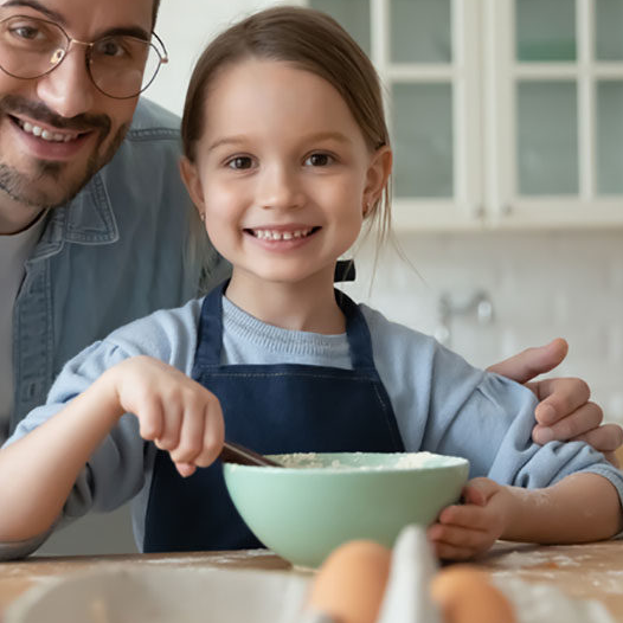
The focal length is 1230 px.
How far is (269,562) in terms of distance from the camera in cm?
111

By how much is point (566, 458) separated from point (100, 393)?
1.72 ft

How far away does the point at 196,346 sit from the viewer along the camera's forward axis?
1.42 meters

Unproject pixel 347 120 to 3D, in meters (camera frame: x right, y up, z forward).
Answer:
(0.04, 0.23, 1.46)

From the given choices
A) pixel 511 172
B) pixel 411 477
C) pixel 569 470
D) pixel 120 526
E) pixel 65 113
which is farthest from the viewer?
pixel 511 172

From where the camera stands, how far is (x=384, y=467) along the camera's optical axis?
1147 mm

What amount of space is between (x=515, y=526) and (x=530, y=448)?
194mm

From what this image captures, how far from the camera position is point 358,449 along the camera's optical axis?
1368 mm

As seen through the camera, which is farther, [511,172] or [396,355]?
[511,172]

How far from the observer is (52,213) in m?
1.76

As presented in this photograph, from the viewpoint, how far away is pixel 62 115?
5.18 feet

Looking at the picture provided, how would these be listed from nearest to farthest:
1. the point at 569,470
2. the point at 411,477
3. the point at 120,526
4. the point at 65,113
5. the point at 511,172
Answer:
the point at 411,477 < the point at 569,470 < the point at 65,113 < the point at 120,526 < the point at 511,172

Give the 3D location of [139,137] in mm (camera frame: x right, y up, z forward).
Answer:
(-265, 267, 1875)

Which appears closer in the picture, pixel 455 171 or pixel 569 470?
pixel 569 470

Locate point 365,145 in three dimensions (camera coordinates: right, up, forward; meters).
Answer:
(0.07, 0.20, 1.50)

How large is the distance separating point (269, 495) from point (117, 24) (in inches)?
31.7

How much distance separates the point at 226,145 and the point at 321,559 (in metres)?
0.60

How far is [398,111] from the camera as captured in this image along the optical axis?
3366 millimetres

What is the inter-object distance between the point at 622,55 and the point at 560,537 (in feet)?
8.30

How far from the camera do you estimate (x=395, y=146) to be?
3.35m

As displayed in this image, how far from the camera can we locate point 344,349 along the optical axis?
56.9 inches

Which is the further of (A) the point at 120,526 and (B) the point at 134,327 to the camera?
(A) the point at 120,526

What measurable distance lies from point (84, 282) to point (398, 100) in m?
1.79
